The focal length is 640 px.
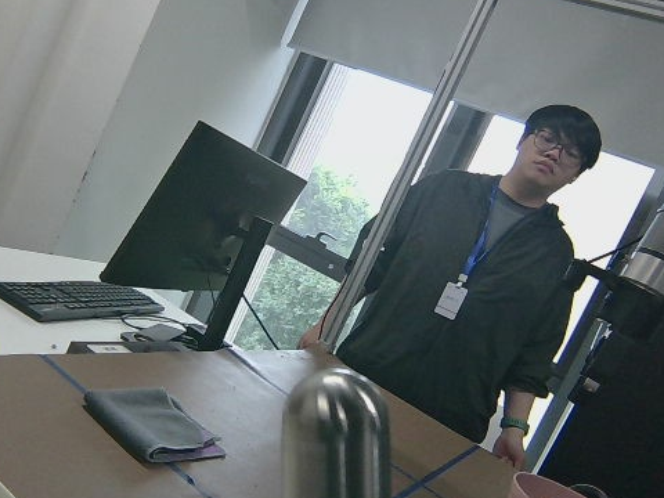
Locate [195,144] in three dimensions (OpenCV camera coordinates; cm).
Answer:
(-22.5, -17.3, 105.5)

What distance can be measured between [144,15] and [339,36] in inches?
38.08

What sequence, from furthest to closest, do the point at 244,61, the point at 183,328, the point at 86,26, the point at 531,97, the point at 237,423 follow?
the point at 244,61
the point at 531,97
the point at 86,26
the point at 183,328
the point at 237,423

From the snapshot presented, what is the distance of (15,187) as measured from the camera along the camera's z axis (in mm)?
2372

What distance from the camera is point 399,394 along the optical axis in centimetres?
154.4

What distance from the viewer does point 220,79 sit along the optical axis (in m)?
2.690

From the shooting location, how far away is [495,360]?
5.003 feet

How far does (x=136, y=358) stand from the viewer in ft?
2.940

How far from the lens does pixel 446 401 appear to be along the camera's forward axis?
151.8 centimetres

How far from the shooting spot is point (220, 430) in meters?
0.797

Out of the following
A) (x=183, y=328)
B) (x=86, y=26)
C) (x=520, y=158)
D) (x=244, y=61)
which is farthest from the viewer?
(x=244, y=61)

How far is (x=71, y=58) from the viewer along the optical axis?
2309 mm

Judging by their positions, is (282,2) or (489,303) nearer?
(489,303)

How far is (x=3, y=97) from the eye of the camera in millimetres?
2390

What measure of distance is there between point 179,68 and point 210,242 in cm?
140.5

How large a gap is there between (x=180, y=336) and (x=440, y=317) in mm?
612

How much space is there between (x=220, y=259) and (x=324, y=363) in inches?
12.42

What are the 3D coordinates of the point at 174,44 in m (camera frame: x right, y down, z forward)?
(-0.583, -0.758, 2.369)

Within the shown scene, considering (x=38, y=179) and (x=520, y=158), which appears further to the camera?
(x=38, y=179)

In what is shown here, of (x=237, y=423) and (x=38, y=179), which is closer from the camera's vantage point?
(x=237, y=423)

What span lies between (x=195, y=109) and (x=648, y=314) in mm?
2134

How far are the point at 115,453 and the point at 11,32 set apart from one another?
7.450 ft

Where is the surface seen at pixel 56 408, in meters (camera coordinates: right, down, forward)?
(-0.289, 0.167, 0.655)
